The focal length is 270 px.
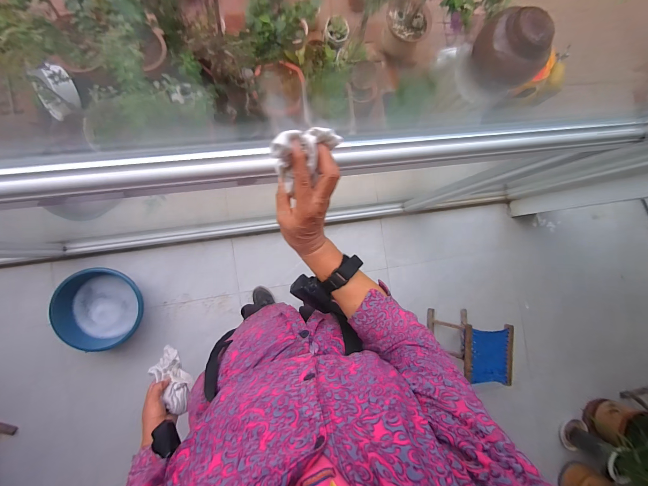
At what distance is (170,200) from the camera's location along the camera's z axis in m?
1.328

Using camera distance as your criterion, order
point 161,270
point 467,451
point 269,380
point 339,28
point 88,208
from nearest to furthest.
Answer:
point 467,451 < point 269,380 < point 88,208 < point 161,270 < point 339,28

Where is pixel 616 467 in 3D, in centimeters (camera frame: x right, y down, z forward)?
(161.0, 123.6, 149.9)

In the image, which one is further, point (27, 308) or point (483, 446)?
point (27, 308)

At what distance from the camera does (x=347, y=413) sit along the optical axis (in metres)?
0.271

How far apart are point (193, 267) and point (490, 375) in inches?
60.26

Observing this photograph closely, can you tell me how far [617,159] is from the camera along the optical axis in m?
1.066

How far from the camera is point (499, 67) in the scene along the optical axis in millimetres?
1282

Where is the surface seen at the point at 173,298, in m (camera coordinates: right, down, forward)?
(-0.762, 0.283, 1.378)

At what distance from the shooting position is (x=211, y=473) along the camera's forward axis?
249 mm

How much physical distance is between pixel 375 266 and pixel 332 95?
90.2 centimetres

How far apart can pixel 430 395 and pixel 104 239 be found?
158.3 cm

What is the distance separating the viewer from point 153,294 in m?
1.389

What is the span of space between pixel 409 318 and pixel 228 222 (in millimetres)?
1222

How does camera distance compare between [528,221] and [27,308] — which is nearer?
[27,308]

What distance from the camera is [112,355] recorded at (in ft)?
4.822

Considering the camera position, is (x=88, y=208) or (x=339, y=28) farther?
(x=339, y=28)

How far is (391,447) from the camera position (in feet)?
0.768

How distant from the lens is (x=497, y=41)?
1.224m

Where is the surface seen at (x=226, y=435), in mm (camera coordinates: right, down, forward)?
(-103, 205, 289)

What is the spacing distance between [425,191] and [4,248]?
2137 mm

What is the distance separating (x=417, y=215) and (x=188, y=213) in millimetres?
1232

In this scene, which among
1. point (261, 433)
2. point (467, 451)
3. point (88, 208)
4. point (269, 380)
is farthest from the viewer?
point (88, 208)
